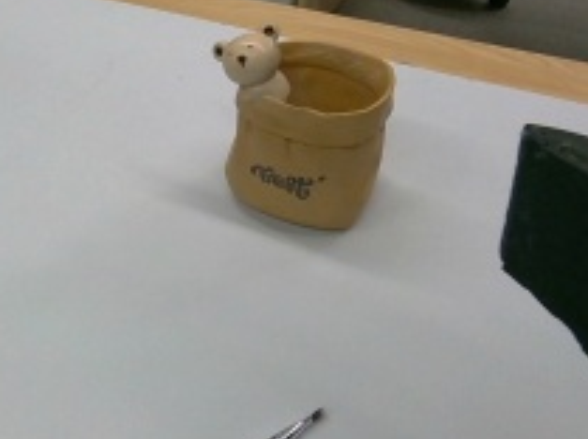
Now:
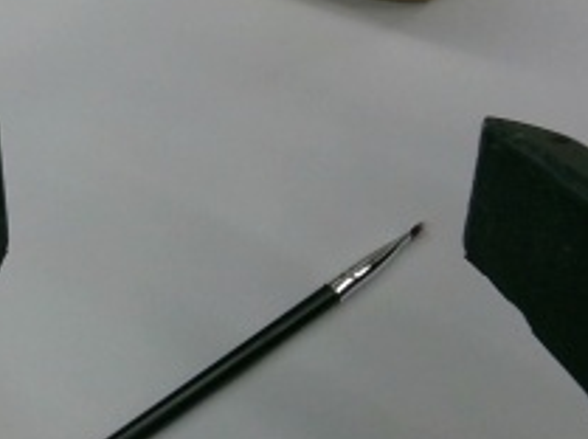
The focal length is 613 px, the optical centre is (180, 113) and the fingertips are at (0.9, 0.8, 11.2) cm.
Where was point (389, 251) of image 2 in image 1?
[293, 432]
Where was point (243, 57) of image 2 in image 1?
[202, 272]
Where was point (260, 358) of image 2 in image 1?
out of view
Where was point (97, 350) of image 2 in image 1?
out of view
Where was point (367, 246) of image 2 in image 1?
[280, 422]
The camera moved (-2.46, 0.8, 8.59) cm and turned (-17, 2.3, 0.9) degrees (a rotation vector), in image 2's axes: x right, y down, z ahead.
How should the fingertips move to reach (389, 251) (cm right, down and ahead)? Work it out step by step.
In image 1: (293, 432)
Lens distortion: small
With the camera's turn undone = (293, 432) rotated by (17, -2.3, -0.9) degrees = (261, 224)
Shift in x = 261 − 389 = -128 px
Pixels from centre = 261 − 180 = 81 px
Depth = (focal length × move right − pixels from centre × move ahead) / shift = (613 × (-2.46) − 81 × 8.59) / (-128) = (-1507.98 − 695.79) / (-128) = -2203.77 / (-128) = 17.2 cm
Right of the camera = (x − centre x) × depth / focal length = (389 − 180) × 17.2 / 613 = 5.9 cm
Down from the camera = (y − centre y) × depth / focal length = (251 − 113) × 17.2 / 613 = 3.9 cm
From the fingertips = (right, down, depth) − fingertips = (5.9, 3.9, 17.2) − (0.9, 0.8, 11.2) = (5.0, 3.1, 6.0) cm
Between the fingers? no
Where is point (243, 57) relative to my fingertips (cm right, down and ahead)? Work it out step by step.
In image 1: (202, 272)
Lens distortion: small
With the camera's turn undone = (202, 272) rotated by (17, -2.3, -0.9) degrees = (178, 86)
Shift in x = 178 − 243 = -65 px
Pixels from centre = 178 − 180 = -2 px
Depth = (focal length × move right − pixels from centre × move ahead) / shift = (613 × (-2.46) − (-2) × 8.59) / (-65) = (-1507.98 − (-17.18)) / (-65) = -1490.8 / (-65) = 22.9 cm
Right of the camera = (x − centre x) × depth / focal length = (243 − 180) × 22.9 / 613 = 2.4 cm
Down from the camera = (y − centre y) × depth / focal length = (57 − 113) × 22.9 / 613 = -2.1 cm
From the fingertips = (right, down, depth) − fingertips = (2.4, -2.1, 22.9) − (0.9, 0.8, 11.2) = (1.5, -2.9, 11.7) cm
Between the fingers? no
